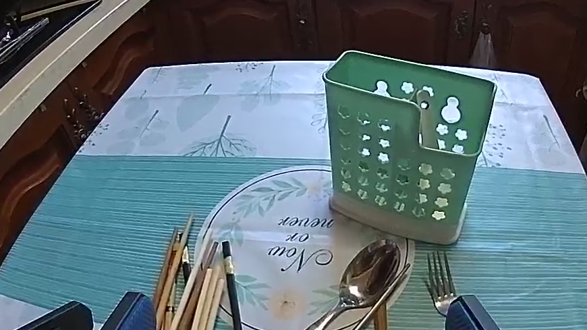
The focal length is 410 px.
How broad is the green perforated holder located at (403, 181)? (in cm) 12.4 cm.
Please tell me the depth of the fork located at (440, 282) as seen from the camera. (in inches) 13.3 in.
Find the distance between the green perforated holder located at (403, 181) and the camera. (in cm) 33.8 cm.
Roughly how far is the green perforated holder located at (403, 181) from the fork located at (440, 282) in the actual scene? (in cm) 9.4 cm.
